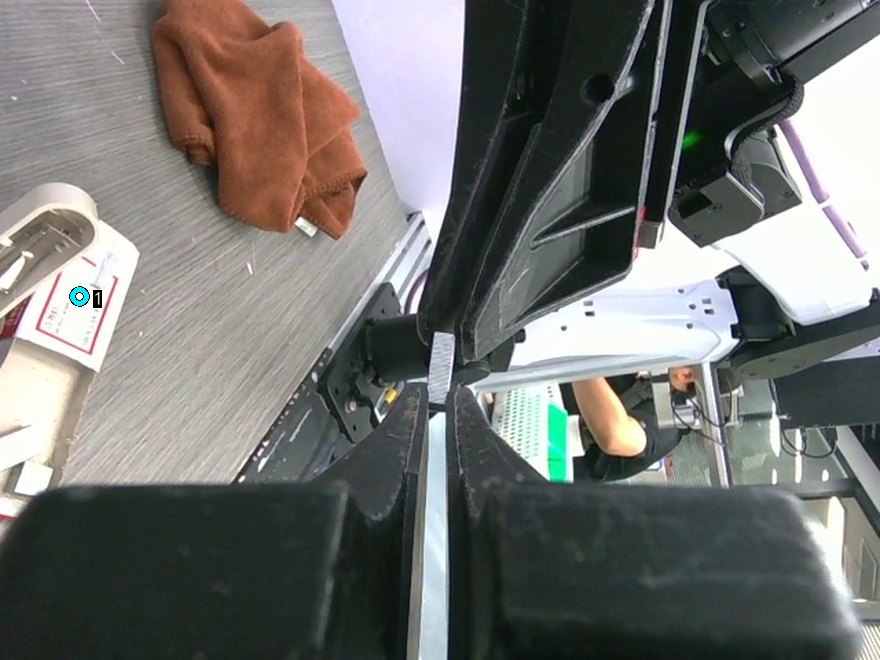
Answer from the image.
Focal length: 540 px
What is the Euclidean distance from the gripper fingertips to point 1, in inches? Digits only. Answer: 7.4
